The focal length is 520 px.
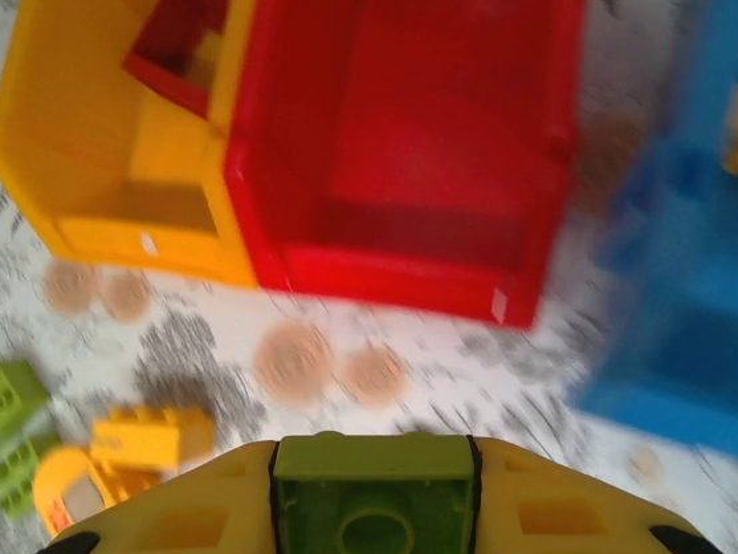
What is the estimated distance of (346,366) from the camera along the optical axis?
25.0 cm

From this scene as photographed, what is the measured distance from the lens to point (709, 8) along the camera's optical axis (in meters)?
0.127

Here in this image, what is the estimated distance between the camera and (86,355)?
0.946 feet

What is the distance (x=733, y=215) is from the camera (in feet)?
0.704

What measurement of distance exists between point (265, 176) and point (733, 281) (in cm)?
19.6

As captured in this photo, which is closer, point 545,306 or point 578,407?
point 578,407

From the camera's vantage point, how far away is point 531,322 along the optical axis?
7.84 inches

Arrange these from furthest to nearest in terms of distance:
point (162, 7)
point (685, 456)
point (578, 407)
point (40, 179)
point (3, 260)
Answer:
point (3, 260) → point (162, 7) → point (40, 179) → point (685, 456) → point (578, 407)

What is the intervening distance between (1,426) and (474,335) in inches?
10.00

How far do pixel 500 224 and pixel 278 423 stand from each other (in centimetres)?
14.3

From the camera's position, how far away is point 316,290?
225 millimetres

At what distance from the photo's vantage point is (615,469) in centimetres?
21.6

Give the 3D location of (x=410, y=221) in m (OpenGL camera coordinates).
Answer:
(0.020, 0.026, -0.248)

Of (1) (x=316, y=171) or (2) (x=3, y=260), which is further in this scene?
(2) (x=3, y=260)

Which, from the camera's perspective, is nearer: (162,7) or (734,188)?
(734,188)

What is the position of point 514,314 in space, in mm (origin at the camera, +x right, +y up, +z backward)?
(56, -14, -199)

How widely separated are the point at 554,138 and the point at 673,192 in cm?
5.0

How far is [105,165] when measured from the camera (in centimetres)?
27.9

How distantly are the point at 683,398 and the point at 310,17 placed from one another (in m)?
0.205

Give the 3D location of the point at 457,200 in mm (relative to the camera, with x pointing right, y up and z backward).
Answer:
(42, 36, -244)

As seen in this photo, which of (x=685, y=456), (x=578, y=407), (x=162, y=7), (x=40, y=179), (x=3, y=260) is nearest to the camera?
(x=578, y=407)

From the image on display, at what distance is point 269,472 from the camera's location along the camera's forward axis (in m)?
0.080

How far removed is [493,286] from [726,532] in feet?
0.441
